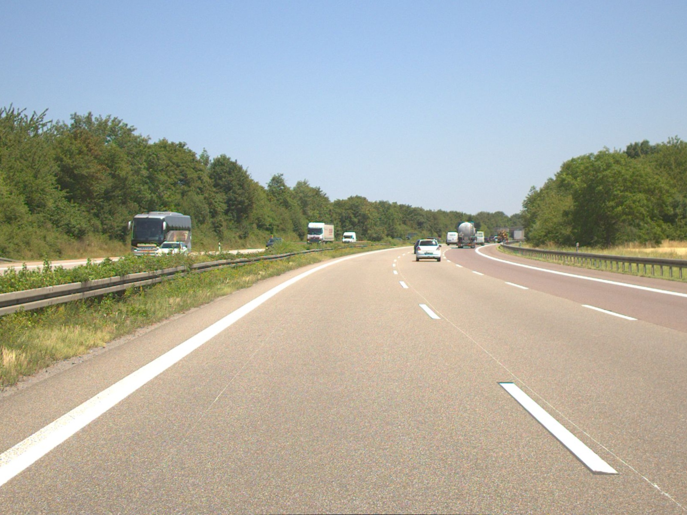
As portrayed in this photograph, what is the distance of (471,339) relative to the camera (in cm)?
2199

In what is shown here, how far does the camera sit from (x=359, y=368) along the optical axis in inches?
675

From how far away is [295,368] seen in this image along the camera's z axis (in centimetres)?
1705

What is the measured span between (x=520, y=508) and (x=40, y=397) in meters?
6.76

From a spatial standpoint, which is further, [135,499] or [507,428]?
[507,428]

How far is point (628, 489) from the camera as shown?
9058mm

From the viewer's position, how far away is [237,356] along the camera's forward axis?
743 inches

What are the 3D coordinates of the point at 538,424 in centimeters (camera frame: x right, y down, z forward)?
(161, 137, 1212)

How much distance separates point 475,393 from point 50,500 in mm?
6598

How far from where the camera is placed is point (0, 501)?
8506 millimetres

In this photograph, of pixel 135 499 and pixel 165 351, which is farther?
pixel 165 351

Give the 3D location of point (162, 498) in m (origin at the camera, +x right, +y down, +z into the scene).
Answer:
(-1.07, 1.42, 8.71)

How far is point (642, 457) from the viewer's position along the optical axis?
34.0 ft

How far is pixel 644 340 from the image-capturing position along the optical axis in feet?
72.5

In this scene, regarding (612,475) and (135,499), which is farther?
(612,475)

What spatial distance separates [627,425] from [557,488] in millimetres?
3256

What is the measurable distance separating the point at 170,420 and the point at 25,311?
8778mm

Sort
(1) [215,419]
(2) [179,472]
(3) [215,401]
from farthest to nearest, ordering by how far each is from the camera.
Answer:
(3) [215,401] → (1) [215,419] → (2) [179,472]

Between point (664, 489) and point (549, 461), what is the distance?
4.19 ft

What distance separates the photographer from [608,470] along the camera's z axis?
974 cm

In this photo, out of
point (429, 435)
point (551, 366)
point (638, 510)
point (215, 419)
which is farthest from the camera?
point (551, 366)

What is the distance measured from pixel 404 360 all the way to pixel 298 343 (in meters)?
2.87

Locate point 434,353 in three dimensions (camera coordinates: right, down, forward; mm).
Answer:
(1212, 1270, 19590)
